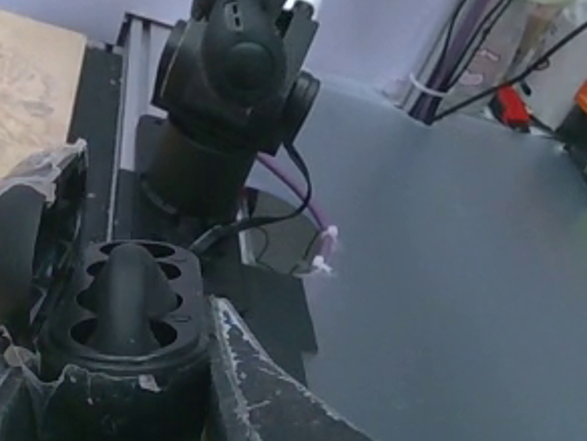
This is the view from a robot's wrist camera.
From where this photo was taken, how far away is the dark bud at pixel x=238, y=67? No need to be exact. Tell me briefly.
Roughly 141 millimetres from the viewpoint.

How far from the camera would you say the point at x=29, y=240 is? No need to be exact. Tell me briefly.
It's about 99 millimetres away.

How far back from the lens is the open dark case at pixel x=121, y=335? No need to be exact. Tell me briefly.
106 millimetres from the camera.

